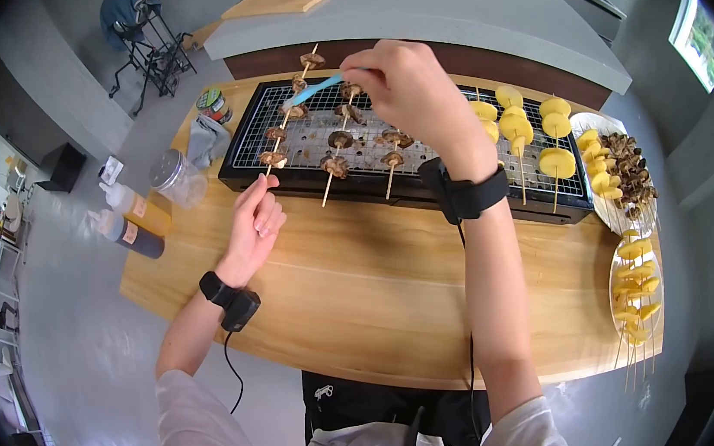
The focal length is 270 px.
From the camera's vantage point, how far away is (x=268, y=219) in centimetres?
34.5

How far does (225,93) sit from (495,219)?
0.663m

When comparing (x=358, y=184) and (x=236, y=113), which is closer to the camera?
(x=358, y=184)

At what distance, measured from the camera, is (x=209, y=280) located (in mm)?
331

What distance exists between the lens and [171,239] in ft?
1.416

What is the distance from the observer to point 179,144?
500mm

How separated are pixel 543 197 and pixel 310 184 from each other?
343 mm

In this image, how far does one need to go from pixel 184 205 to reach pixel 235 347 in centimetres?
29.6

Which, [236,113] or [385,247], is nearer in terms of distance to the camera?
[385,247]

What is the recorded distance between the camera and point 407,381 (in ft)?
1.002

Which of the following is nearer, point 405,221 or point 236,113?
point 405,221

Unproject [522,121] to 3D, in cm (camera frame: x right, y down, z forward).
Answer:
(23.5, -14.4, 30.4)

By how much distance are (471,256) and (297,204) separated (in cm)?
28.7

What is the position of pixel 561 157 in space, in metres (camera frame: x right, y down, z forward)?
(0.285, -0.091, 0.281)

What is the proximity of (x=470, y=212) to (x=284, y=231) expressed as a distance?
29.6 centimetres

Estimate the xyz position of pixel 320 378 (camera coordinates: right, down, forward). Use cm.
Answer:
(-7.6, 33.3, 49.5)

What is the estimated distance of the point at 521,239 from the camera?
357 millimetres

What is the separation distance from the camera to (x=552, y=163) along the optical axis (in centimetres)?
29.8

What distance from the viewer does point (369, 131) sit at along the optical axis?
44.3cm

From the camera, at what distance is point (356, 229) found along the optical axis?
1.293 ft

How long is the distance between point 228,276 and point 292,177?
0.174 m
